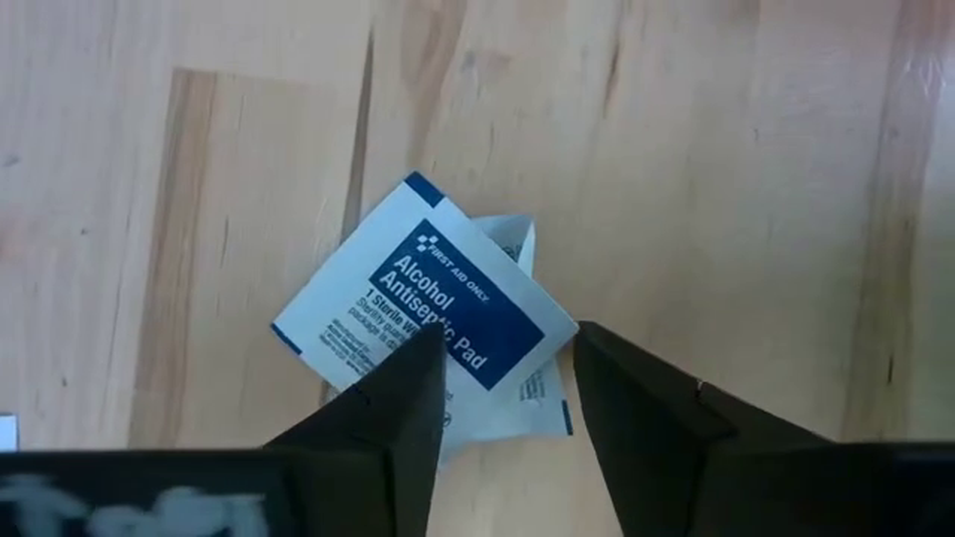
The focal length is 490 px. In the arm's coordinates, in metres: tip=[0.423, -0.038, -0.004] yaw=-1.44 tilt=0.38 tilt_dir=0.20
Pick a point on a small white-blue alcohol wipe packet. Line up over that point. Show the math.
Small white-blue alcohol wipe packet: pixel (420, 270)
Spot straight below the gripper: (521, 350)
Offset right in the image ≈ -0.022 m
Offset up in the image ≈ 0.017 m
Image right, in the arm's axes = (cos(yaw), sin(yaw)) = (cos(-1.44), sin(-1.44)) = (0.130, -0.991)
Image up, in the arm's axes = (-sin(yaw), cos(yaw)) = (0.991, 0.130)
Move = offset right × image right + offset up × image up = -0.022 × (0.130, -0.991) + 0.017 × (0.991, 0.130) = (0.014, 0.024) m
Goal = tip + move = (0.423, -0.038) + (0.014, 0.024) = (0.437, -0.014) m
Distance to move = √(0.014² + 0.024²) = 0.028 m
Lined up already (within 0.02 m)? 0.028 ≥ 0.02, so no
